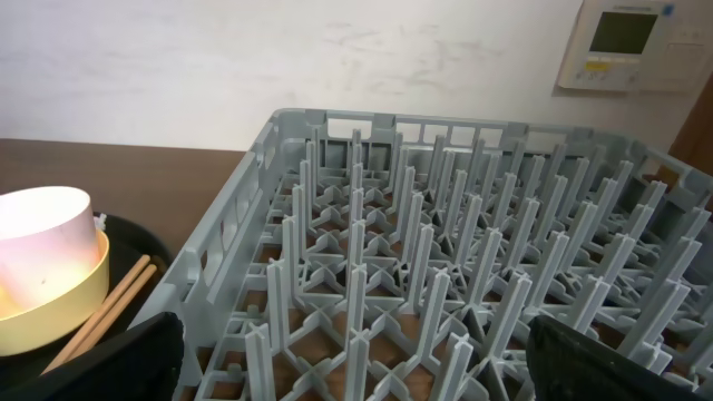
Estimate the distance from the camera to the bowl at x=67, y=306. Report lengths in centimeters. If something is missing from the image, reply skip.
Roughly 26.7 centimetres
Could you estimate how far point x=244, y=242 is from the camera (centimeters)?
Roughly 30.9 centimetres
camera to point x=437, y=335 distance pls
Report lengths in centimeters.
Roughly 28.7 centimetres
